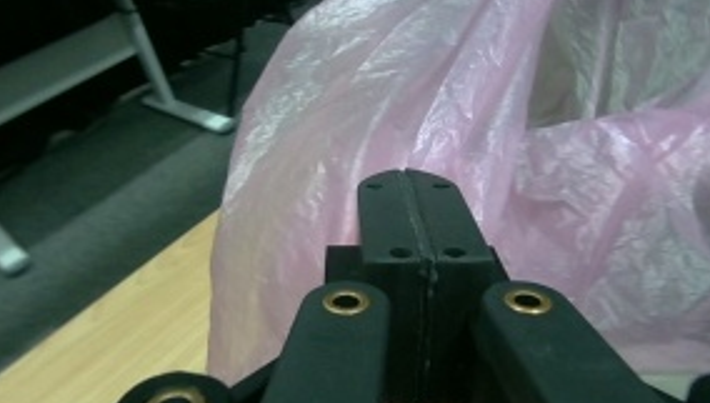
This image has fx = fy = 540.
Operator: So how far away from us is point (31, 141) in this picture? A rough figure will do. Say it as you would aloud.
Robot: One hundred ninety-four centimetres.
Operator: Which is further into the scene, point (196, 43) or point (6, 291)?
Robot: Point (196, 43).
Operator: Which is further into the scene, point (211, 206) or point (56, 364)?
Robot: Point (211, 206).
